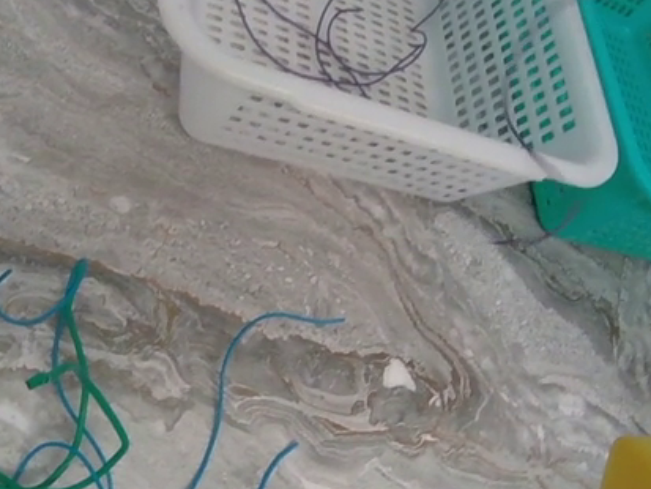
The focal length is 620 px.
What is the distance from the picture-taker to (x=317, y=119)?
297 mm

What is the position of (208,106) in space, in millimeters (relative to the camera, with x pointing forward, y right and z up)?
(302, -58, 68)

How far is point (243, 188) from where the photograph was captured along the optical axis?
35.6 centimetres

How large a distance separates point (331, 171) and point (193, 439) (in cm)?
17.4

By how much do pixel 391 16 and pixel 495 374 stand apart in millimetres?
276

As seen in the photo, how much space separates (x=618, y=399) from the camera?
1.414ft

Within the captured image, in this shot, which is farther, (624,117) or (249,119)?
(624,117)

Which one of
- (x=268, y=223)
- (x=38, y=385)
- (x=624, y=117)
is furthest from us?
(x=624, y=117)

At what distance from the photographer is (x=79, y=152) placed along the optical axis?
315mm

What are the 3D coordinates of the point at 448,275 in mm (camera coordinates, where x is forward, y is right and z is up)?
(404, 78, -20)

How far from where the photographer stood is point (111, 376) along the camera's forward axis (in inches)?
10.93

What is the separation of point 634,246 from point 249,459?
0.332 m

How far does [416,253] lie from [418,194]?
3.8cm

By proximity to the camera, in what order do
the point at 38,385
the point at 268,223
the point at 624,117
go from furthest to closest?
the point at 624,117 > the point at 268,223 > the point at 38,385

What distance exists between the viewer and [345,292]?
1.181ft

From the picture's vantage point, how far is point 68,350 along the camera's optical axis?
273 millimetres

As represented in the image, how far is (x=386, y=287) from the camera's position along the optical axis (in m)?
0.375

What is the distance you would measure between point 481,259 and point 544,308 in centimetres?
5.7

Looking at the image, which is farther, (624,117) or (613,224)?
(613,224)

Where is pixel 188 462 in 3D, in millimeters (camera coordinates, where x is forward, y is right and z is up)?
(279, -63, -100)

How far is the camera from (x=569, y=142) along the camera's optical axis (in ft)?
1.215

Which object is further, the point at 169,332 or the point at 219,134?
the point at 219,134

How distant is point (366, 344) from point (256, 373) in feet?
0.232
